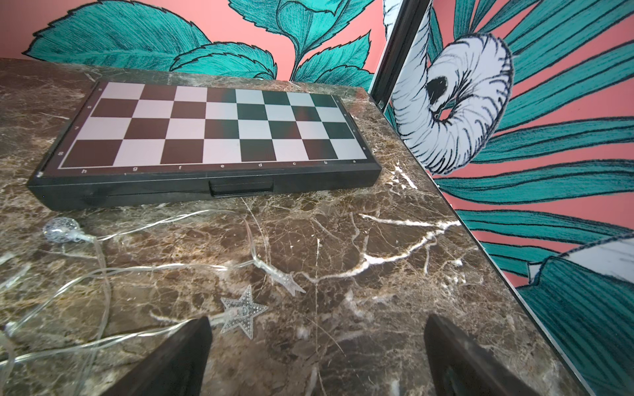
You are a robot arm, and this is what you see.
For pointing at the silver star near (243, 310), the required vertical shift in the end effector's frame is down.
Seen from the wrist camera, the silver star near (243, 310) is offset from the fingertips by 50 mm left.
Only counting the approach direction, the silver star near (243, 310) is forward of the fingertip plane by 44 mm.
